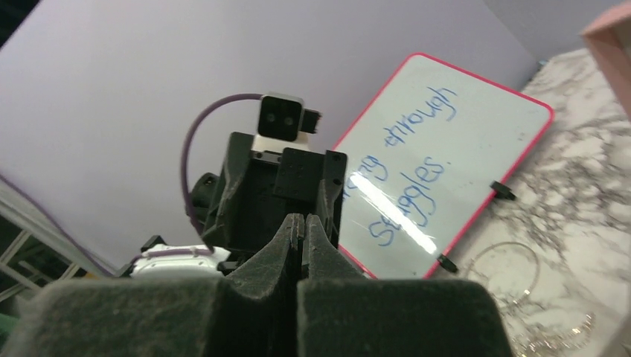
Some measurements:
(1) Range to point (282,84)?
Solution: Roughly 74.0 centimeters.
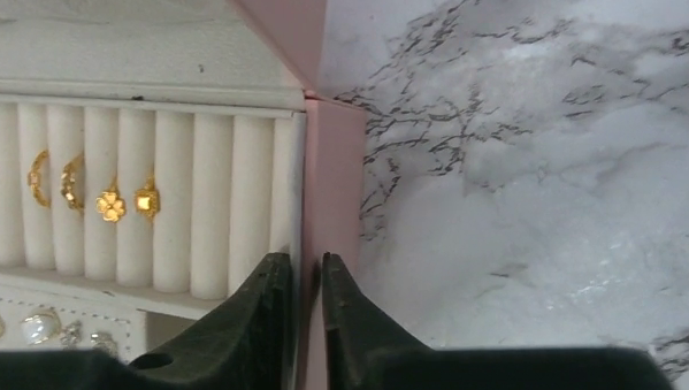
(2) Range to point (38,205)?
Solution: Roughly 16.6 centimeters.
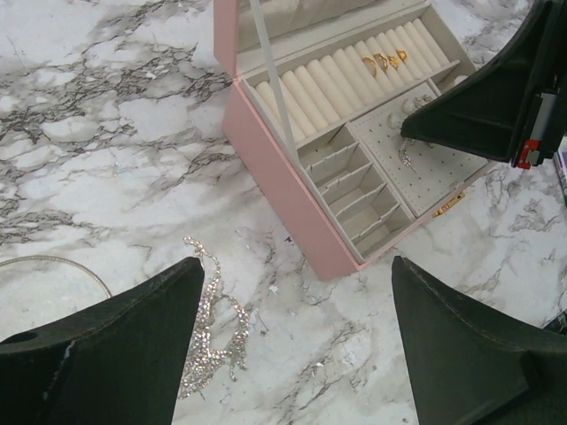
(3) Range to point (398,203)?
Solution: Roughly 30.3 centimeters.
